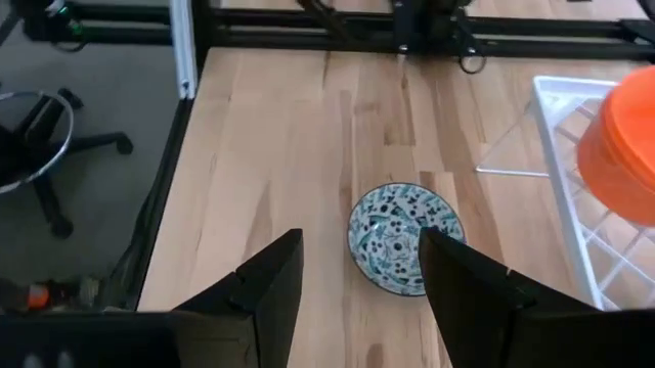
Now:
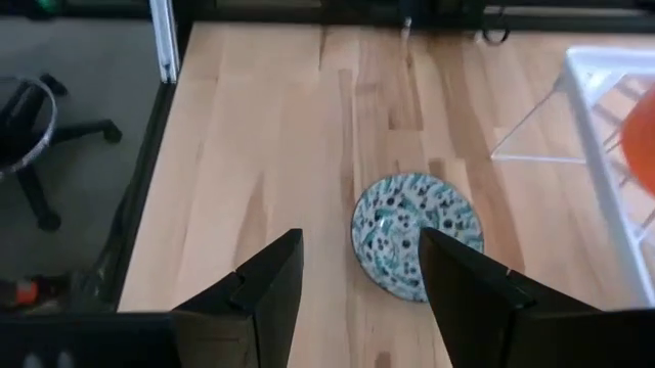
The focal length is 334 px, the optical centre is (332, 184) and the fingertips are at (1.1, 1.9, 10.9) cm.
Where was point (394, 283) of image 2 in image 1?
[385, 281]
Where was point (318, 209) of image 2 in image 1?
[318, 214]
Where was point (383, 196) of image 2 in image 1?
[377, 203]
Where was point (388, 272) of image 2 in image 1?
[380, 271]
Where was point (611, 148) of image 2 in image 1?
[570, 163]
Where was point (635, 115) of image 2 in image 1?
[586, 136]
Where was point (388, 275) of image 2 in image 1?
[380, 274]
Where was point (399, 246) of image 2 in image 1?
[391, 249]
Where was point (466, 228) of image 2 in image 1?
[450, 232]
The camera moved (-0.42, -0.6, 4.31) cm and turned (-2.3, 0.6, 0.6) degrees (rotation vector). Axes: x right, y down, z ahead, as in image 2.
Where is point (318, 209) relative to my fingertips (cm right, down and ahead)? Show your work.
Same point in image 1: (318, 214)
Lens distortion: small
Corrected for the turn = (318, 214) rotated by (2.3, -0.6, -0.6) degrees = (315, 201)
Shift in y = 201 - 209 = -8 px, too small to triangulate
Estimated depth ≈ 36.6 cm
Right of the camera = (x - centre x) · depth / focal length = (318 - 332) · 36.6 / 334 = -1.5 cm
Down from the camera = (y - centre y) · depth / focal length = (209 - 184) · 36.6 / 334 = 2.7 cm
Offset = (right, down, depth) - fingertips = (-1.5, 2.7, 36.6) - (1.1, 1.9, 10.9) = (-2.6, 0.8, 25.7) cm
Would closing now pinch that exact spot? no
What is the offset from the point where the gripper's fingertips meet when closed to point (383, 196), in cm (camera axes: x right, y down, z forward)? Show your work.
Same point in image 1: (377, 203)
Lens distortion: small
Corrected for the turn = (377, 203) rotated by (2.3, -0.6, -0.6) degrees = (374, 189)
Shift in x = 374 - 383 = -9 px, too small to triangulate
Estimated depth ≈ 33.6 cm
Right of the camera = (x - centre x) · depth / focal length = (383 - 332) · 33.6 / 334 = 5.1 cm
Down from the camera = (y - centre y) · depth / focal length = (196 - 184) · 33.6 / 334 = 1.2 cm
Offset = (right, down, depth) - fingertips = (5.1, 1.2, 33.6) - (1.1, 1.9, 10.9) = (4.0, -0.7, 22.7) cm
Would closing now pinch that exact spot? no
